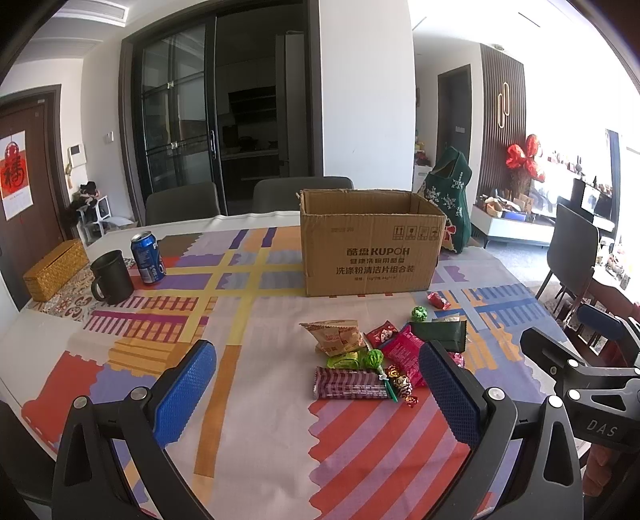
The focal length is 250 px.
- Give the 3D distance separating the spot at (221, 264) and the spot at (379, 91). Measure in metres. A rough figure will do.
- 1.41 m
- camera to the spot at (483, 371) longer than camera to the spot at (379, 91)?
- no
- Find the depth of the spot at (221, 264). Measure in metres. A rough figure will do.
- 0.53 m
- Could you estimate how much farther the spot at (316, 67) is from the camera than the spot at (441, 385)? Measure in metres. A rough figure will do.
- 1.02 m
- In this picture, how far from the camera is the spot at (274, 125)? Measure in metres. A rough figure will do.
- 3.11 m
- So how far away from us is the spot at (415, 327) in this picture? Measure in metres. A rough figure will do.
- 0.33 m
